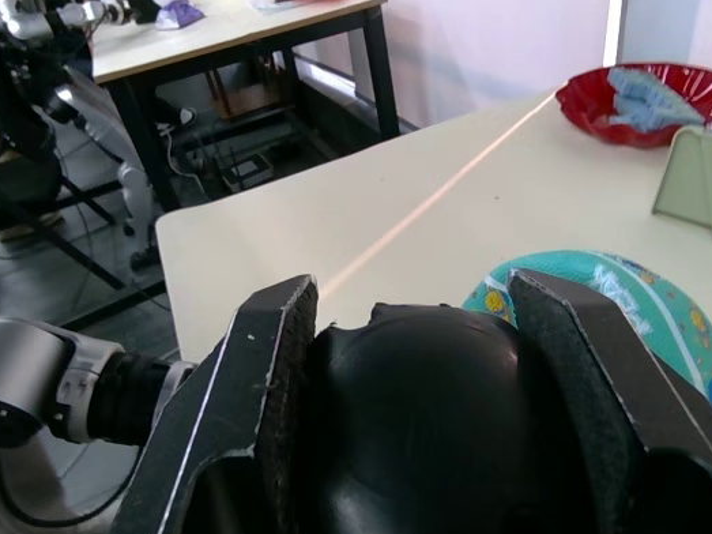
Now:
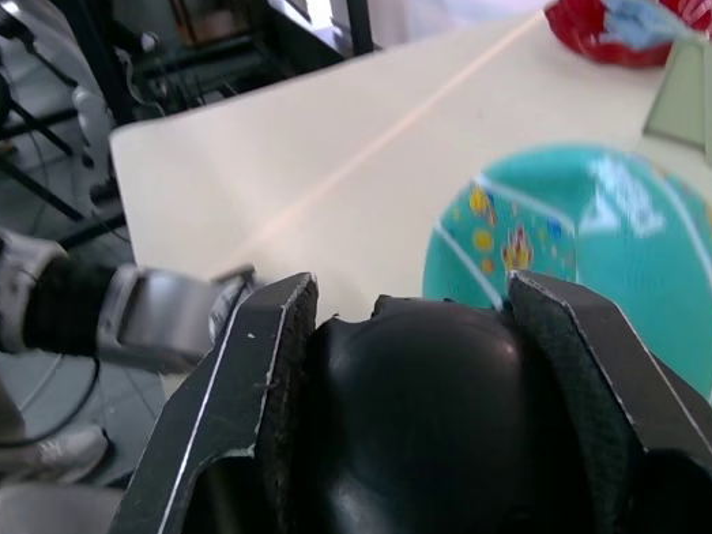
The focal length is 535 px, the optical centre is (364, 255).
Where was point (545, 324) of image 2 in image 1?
on the gripper
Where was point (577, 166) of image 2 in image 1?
[575, 271]
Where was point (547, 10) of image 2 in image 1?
[558, 92]
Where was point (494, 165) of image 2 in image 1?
[503, 264]
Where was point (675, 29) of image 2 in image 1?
[680, 111]
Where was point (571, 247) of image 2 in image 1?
hidden
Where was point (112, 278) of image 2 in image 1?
[166, 375]
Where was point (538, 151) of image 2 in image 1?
[541, 254]
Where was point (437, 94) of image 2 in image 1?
[456, 176]
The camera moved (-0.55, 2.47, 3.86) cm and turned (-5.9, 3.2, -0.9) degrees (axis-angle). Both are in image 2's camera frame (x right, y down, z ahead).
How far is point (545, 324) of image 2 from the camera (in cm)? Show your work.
Match in image 1: it moves with the camera, so can't triangulate
Estimated depth: about 7.8 cm
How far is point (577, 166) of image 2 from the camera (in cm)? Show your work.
Match in image 1: (575, 271)
Lens distortion: small
With the camera's turn undone = (575, 271) rotated by (5.9, -3.2, 0.9) degrees = (542, 219)
Shift in y = 219 - 166 = 53 px
Pixels from centre = 219 - 255 = -36 px
Depth = (focal length * move down - pixels from centre * move ahead) / shift = (535 * 2.47 - (-36) * 3.86) / 53 = (1321.45 - (-138.96)) / 53 = 1460.41 / 53 = 27.6 cm
